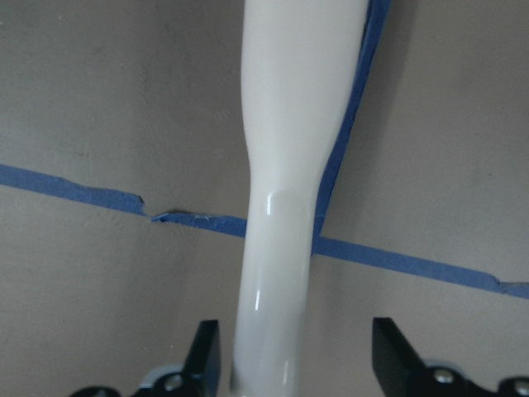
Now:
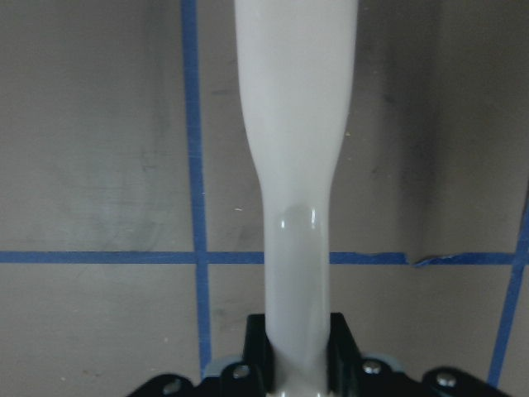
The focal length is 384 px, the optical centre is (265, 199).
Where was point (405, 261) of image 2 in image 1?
[140, 210]
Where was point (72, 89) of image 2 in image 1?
out of view
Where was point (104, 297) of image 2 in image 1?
out of view
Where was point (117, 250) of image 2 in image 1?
out of view
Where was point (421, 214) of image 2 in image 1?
[168, 140]
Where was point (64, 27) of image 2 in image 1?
out of view
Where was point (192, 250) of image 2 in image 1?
out of view
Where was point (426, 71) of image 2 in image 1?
out of view
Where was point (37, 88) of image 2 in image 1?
out of view
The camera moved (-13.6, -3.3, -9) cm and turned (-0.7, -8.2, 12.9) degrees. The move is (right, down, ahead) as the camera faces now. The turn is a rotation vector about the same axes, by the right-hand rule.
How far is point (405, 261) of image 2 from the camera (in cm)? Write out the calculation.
Match in image 1: (140, 210)
Lens distortion: small
With the camera's turn undone = (140, 210) rotated by (0.7, 8.2, -12.9) degrees = (203, 226)
Disparity in x = 203 - 405 = -202 px
Pixels from centre = 203 - 265 = -62 px
Depth = (focal length * move right - pixels from centre * move ahead) / disparity = (384 * (-13.6) - (-62) * (-9)) / (-202) = (-5222.4 - 558) / (-202) = -5780.4 / (-202) = 28.6 cm
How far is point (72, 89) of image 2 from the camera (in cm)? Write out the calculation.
Match in image 1: out of view, so can't triangulate
Depth ≈ 25.2 cm
